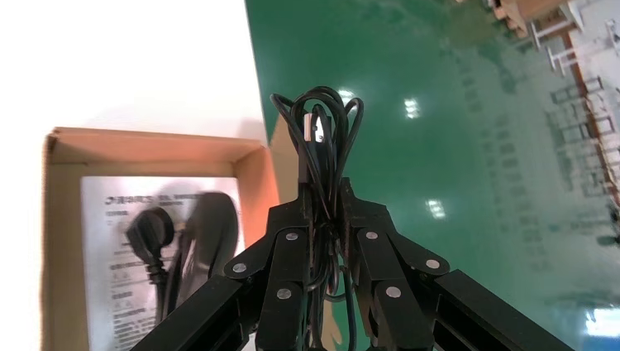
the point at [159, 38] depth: 309 mm
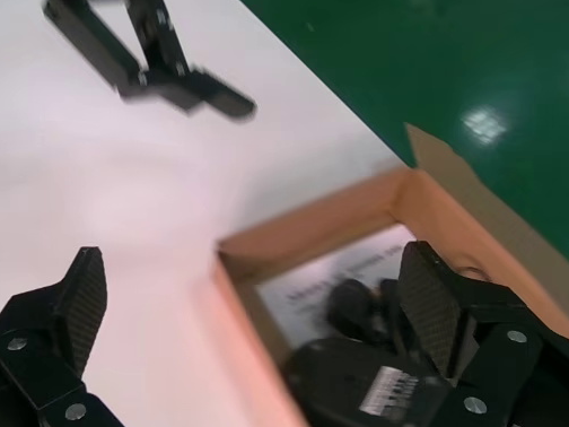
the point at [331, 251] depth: 414 mm
